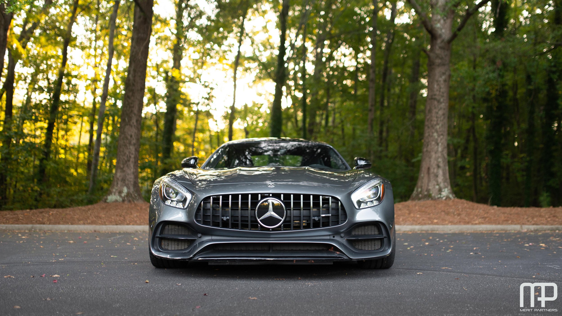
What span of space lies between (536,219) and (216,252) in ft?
28.9

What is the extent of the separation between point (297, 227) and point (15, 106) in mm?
19596

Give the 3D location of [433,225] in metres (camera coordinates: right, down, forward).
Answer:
(3.18, 1.40, 9.90)

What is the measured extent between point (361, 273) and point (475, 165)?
84.7ft

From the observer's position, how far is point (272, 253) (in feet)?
13.6

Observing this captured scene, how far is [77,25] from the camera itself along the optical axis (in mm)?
19125

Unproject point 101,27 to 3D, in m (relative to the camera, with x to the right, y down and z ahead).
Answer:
(-6.47, -4.72, 17.16)

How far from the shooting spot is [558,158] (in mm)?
23250

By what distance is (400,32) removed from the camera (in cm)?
2648

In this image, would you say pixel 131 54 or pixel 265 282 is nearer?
pixel 265 282

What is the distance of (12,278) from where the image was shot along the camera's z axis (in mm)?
4172

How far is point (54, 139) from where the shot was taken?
20.7 metres

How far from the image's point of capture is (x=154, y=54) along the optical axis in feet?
79.3

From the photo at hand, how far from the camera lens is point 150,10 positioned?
41.9 ft

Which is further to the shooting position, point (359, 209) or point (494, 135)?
point (494, 135)

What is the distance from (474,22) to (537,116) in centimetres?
979

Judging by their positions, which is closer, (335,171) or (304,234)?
(304,234)

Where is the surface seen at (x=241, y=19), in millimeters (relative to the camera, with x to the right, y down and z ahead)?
(-2150, -7521, 25797)

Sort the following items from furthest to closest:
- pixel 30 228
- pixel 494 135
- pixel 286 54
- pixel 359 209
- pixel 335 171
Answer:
1. pixel 286 54
2. pixel 494 135
3. pixel 30 228
4. pixel 335 171
5. pixel 359 209

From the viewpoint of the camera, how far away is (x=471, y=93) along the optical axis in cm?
2166

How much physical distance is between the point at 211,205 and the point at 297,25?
24.8 metres

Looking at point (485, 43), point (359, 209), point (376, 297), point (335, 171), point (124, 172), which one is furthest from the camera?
point (485, 43)

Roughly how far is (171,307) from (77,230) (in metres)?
6.94
